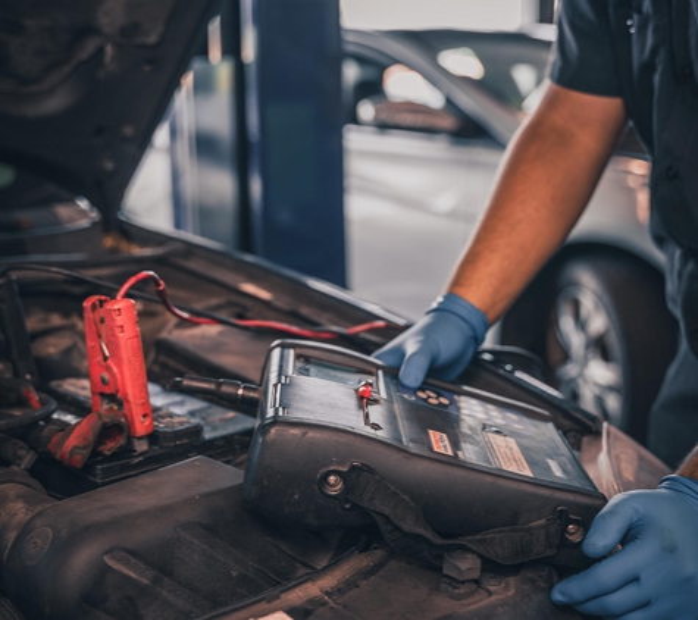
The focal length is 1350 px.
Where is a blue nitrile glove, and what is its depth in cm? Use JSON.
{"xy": [437, 341], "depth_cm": 135.8}
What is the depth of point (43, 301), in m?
1.519
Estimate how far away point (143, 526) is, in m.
1.090
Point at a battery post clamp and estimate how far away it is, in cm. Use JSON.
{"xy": [109, 385], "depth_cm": 120.6}
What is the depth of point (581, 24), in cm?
149.1
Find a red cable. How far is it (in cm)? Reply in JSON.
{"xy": [243, 322], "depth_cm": 146.6}
